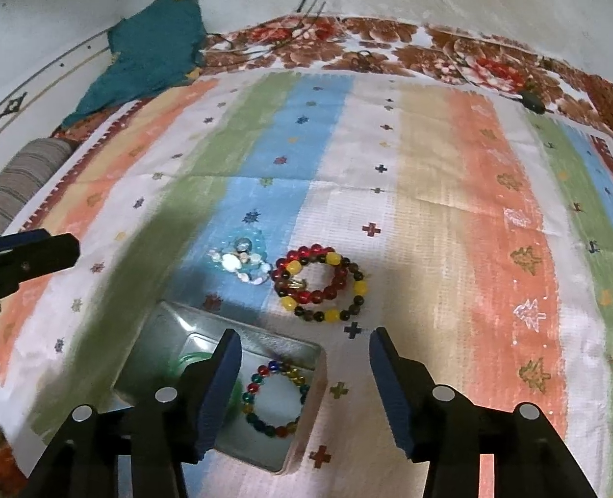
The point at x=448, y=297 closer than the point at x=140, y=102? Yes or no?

Yes.

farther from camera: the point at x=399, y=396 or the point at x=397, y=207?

The point at x=397, y=207.

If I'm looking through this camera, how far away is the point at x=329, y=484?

About 0.17 m.

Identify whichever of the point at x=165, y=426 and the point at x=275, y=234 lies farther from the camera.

The point at x=275, y=234.

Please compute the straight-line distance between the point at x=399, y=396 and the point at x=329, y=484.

About 0.16 m.

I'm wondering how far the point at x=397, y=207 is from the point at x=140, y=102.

About 0.75 m.

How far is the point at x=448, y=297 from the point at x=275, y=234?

About 0.20 m.

